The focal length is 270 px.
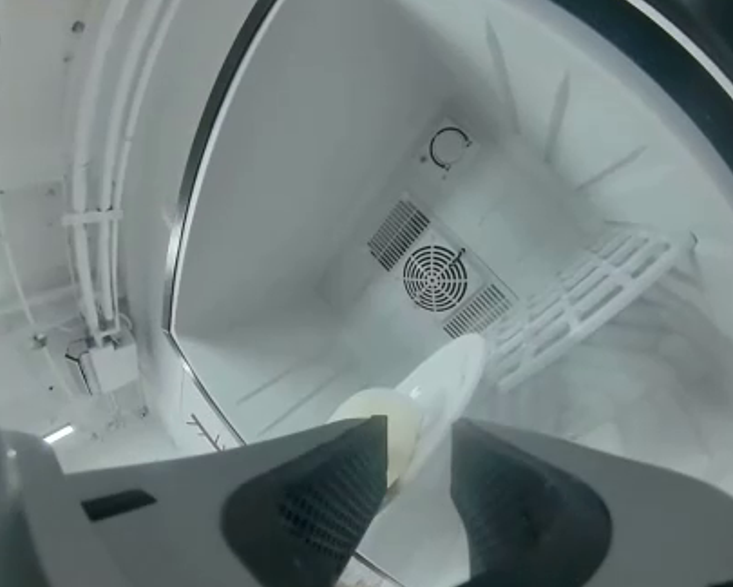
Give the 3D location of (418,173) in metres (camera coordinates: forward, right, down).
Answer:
(0.298, 0.058, -0.141)

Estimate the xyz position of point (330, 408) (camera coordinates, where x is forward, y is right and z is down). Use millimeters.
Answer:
(332, -48, 141)

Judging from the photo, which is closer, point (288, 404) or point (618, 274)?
point (618, 274)

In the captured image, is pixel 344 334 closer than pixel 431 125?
No

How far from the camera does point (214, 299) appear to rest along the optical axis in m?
0.30

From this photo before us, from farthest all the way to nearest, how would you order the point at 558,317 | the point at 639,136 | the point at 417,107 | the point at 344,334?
the point at 344,334, the point at 417,107, the point at 558,317, the point at 639,136

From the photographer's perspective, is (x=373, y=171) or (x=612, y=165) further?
(x=373, y=171)

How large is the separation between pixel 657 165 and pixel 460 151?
231mm

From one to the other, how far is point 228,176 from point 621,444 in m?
0.41

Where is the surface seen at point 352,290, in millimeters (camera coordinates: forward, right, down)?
(399, -21, -4)

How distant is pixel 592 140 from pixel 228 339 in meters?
0.38

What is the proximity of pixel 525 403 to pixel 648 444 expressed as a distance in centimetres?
15.9

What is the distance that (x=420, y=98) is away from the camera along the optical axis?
0.757ft

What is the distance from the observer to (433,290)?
1.062 feet

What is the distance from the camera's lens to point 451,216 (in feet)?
0.95

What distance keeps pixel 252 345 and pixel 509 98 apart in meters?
0.36

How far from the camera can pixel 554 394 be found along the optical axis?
0.27 metres

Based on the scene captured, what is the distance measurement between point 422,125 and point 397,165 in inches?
2.19

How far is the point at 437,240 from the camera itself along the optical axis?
30.7 cm

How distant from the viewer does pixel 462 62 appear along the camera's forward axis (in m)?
0.14

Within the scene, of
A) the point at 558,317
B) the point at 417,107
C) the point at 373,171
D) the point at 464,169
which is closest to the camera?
the point at 558,317

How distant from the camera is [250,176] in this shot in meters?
0.20

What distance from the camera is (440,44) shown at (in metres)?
0.14
